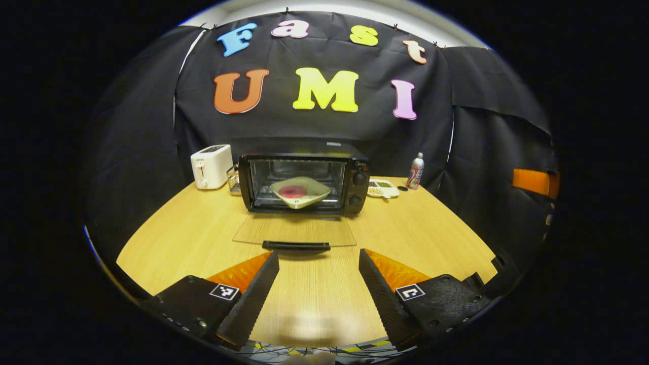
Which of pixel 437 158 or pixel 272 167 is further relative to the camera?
pixel 437 158

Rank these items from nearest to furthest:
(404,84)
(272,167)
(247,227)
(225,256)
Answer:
(225,256), (247,227), (272,167), (404,84)

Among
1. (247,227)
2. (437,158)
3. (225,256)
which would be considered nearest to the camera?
(225,256)

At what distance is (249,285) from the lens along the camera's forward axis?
0.258ft

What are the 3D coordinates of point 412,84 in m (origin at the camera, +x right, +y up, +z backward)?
(0.517, 0.674, -0.657)

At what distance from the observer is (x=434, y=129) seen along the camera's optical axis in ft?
2.571

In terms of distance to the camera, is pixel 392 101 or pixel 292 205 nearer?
pixel 292 205

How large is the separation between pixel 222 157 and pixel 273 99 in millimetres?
415

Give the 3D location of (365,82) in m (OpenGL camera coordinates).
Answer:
(0.224, 0.635, -0.683)

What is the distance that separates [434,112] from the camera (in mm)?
735

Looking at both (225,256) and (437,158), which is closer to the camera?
(225,256)

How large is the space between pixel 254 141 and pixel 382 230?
71.2 cm

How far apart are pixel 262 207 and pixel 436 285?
421mm

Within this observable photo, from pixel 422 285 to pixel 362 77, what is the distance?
0.963 meters

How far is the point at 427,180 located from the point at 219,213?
1.142 m

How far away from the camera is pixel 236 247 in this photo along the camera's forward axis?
0.982 ft

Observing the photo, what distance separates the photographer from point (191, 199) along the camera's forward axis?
430 millimetres

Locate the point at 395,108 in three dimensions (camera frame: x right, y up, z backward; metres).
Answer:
(0.387, 0.479, -0.727)

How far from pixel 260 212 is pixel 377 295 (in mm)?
388

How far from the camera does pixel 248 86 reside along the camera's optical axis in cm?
61.5

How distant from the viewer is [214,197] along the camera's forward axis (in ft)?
1.538

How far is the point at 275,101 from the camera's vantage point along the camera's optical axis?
0.677 m

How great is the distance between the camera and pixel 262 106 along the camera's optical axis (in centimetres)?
67.4
